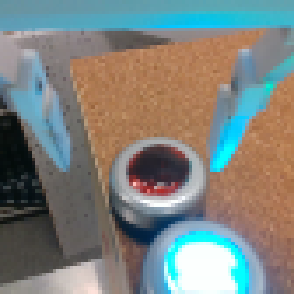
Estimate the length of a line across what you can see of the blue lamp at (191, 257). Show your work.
Actual size ≈ 5.9 cm
Edges: (148, 257), (257, 257)
Size in pixels = 257 − 148 = 109 px
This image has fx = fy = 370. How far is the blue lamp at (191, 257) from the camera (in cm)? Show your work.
Distance = focal length × actual size ÷ size in pixels = 370 × 5.9 ÷ 109 = 20.0 cm
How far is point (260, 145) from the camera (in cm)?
30.8
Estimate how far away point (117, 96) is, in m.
0.355
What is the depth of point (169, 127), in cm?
32.4
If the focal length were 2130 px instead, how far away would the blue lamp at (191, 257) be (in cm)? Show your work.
Distance = focal length × actual size ÷ size in pixels = 2130 × 5.9 ÷ 109 = 115.3 cm
